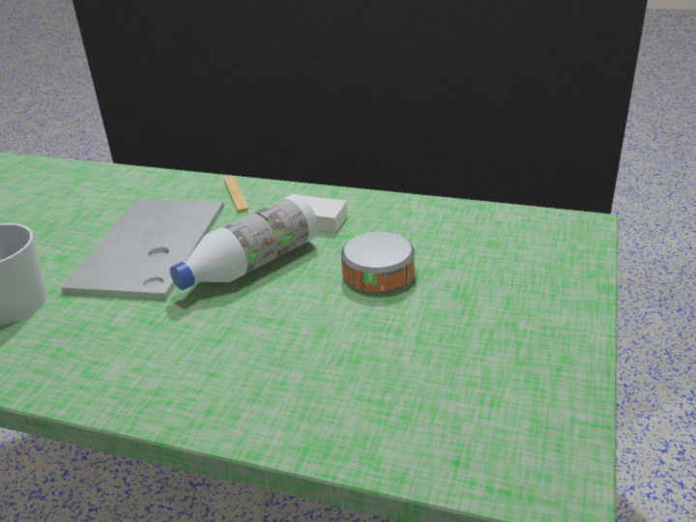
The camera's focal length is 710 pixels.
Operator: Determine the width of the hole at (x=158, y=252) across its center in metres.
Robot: 0.026
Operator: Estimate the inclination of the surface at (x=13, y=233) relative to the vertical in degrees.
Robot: 4
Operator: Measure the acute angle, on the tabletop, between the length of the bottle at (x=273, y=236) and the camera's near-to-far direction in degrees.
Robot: 48
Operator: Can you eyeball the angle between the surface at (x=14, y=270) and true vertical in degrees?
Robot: 5
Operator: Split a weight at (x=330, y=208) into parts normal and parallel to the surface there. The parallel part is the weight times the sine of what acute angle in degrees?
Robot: 0
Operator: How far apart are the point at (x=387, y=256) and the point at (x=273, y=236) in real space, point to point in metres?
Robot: 0.138
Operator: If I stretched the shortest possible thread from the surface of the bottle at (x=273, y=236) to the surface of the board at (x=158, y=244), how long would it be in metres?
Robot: 0.015
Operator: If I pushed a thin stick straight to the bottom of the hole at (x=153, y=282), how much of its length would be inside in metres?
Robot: 0.004
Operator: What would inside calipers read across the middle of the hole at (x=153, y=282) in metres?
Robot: 0.023
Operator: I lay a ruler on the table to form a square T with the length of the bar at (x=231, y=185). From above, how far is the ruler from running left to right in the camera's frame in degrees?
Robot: 17
